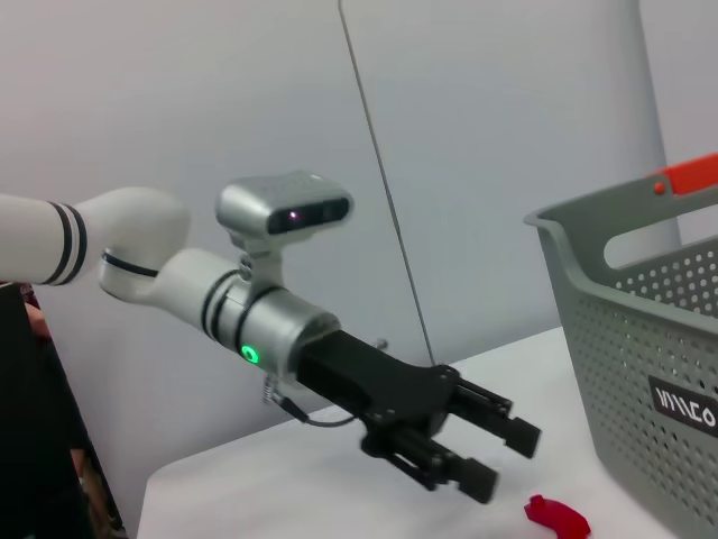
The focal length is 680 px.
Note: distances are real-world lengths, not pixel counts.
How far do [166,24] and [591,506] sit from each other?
608mm

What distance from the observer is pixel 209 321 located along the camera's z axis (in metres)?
0.481

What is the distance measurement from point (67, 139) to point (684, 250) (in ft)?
1.973

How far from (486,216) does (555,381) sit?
237mm

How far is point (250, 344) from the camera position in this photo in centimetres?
46.7

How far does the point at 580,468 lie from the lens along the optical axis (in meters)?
0.513

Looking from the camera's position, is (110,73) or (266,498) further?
(110,73)

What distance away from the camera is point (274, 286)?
488mm

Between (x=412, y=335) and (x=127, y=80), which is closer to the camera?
(x=127, y=80)

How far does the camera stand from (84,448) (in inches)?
30.12

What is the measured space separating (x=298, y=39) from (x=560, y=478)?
0.520m

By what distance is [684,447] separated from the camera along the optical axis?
1.188 ft

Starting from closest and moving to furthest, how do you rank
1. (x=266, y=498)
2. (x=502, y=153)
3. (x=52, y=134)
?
(x=266, y=498) → (x=52, y=134) → (x=502, y=153)

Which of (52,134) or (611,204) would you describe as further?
(52,134)

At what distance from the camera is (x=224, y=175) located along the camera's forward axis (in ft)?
2.485

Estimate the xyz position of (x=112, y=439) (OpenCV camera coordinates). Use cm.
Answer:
(-28.3, 18.7, 76.8)

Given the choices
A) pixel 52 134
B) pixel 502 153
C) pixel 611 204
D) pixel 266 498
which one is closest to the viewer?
pixel 611 204

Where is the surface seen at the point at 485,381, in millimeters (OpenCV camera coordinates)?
(126, 115, 720)

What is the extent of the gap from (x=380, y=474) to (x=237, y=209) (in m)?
0.275

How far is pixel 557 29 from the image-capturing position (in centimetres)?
80.4

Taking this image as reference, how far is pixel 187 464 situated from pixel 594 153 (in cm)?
59.8

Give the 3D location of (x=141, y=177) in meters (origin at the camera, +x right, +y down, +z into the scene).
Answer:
(-0.242, -0.102, 0.739)

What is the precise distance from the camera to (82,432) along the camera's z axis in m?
0.765
